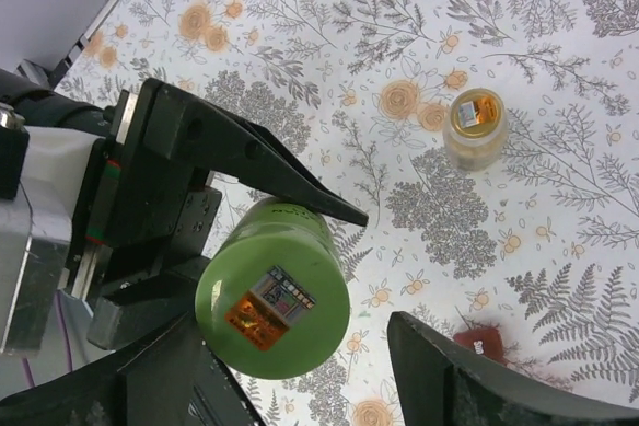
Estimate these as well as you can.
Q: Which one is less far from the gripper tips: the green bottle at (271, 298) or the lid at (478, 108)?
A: The green bottle is closer.
